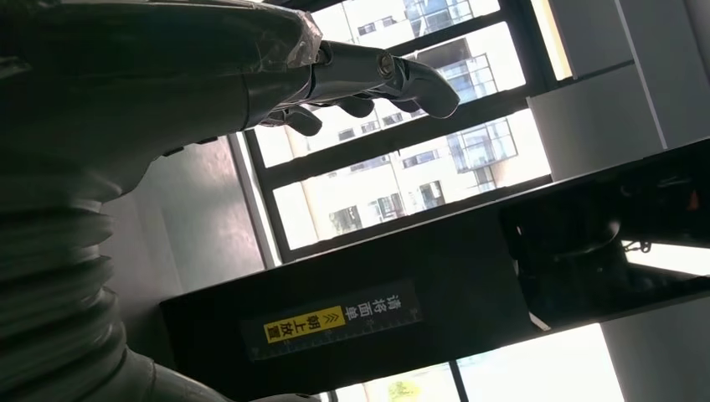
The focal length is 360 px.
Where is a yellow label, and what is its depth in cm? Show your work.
Location: (316, 322)
Edges: (265, 334), (342, 315)
Apparent size = sqrt((342 - 265)^2 + (334 - 315)^2) = 79 px
Real size ≈ 8.2 cm
Distance = focal length * real size / apparent size = 360 * 8.2 / 79 = 37.4 cm
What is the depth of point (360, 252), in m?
0.357
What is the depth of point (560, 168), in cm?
158.5
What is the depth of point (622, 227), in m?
0.323
